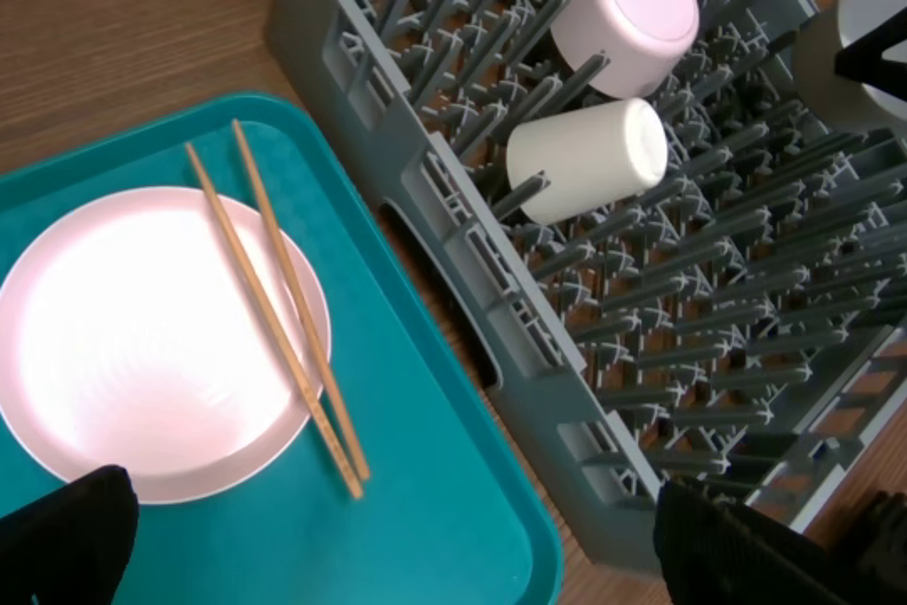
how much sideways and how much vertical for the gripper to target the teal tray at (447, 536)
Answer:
Adjust 3.4 cm to the right and 22.7 cm down.
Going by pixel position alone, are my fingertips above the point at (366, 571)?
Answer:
Yes.
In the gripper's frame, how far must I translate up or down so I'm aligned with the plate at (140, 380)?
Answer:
In the tool frame, the vertical correction needed to align with the plate at (140, 380) is 10.9 cm down.
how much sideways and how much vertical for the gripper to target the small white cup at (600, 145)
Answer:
Adjust 12.5 cm to the right and 1.2 cm up.
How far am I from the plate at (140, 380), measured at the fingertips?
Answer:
My estimate: 27.1 cm.
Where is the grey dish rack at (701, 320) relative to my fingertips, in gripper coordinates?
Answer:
Measured from the fingertips in the gripper's own frame, the grey dish rack at (701, 320) lies 24.2 cm to the right, 13.0 cm down and 31.3 cm forward.
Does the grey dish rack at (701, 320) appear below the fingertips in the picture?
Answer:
No.
